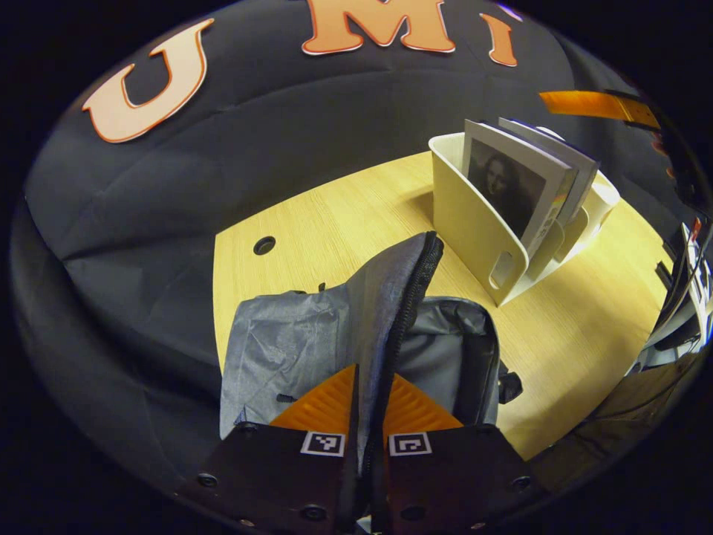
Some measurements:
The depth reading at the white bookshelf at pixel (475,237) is 31.4 centimetres.
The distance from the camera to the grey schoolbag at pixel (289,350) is 31.5 centimetres.
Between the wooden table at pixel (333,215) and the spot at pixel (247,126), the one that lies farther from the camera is the wooden table at pixel (333,215).
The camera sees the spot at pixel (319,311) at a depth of 34.6 centimetres.
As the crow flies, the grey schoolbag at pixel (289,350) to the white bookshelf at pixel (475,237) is 32.9 centimetres.
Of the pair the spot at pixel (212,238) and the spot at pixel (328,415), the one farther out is the spot at pixel (212,238).
